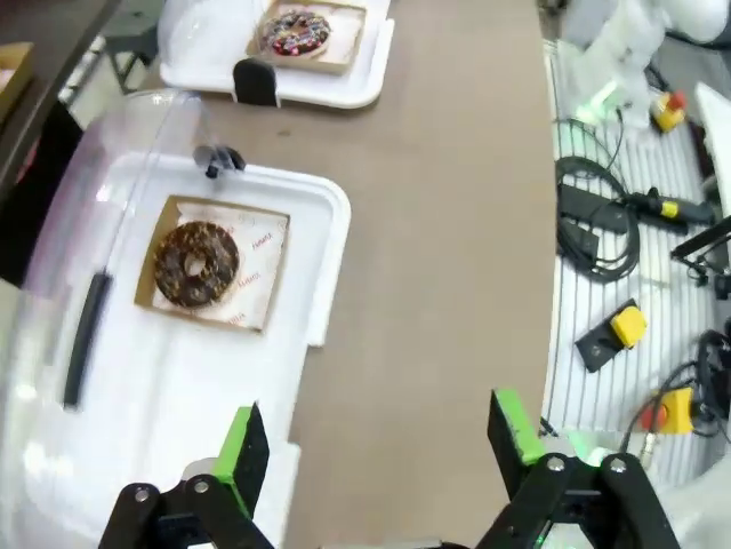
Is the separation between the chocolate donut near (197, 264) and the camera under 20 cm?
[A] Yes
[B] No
[B] No
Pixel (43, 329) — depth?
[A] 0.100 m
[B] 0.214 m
[B] 0.214 m
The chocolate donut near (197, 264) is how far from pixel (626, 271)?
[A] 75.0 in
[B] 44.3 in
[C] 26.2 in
[C] 26.2 in
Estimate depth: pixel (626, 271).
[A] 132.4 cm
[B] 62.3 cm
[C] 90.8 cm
[B] 62.3 cm
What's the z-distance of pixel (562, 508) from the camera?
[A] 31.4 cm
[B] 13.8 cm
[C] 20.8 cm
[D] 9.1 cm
[D] 9.1 cm
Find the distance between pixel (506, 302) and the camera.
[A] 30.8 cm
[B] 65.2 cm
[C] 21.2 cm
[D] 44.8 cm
[D] 44.8 cm
